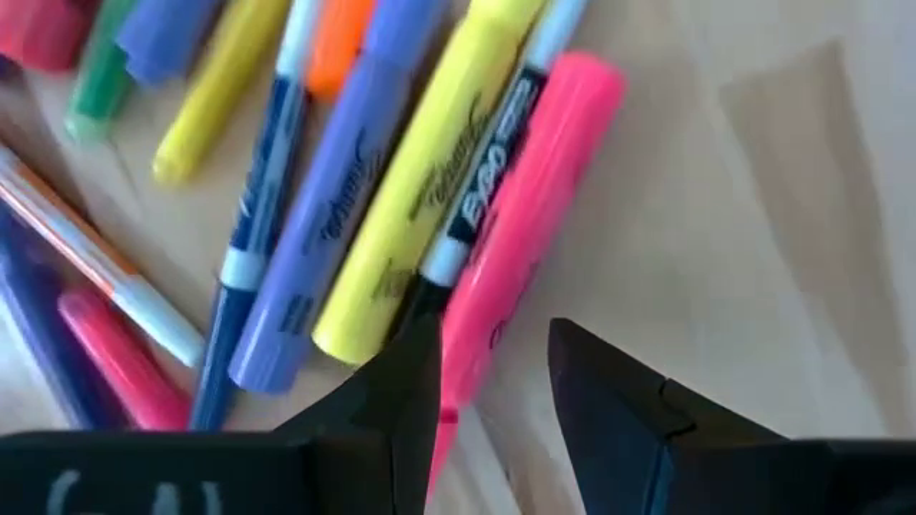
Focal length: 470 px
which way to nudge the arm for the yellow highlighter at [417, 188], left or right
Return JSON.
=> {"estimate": "left"}
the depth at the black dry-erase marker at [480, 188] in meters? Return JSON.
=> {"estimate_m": 0.118}
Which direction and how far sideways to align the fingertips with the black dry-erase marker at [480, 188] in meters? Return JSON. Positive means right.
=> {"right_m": -0.005}
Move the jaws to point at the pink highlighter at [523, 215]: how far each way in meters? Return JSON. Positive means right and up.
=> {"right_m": 0.005, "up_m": 0.027}
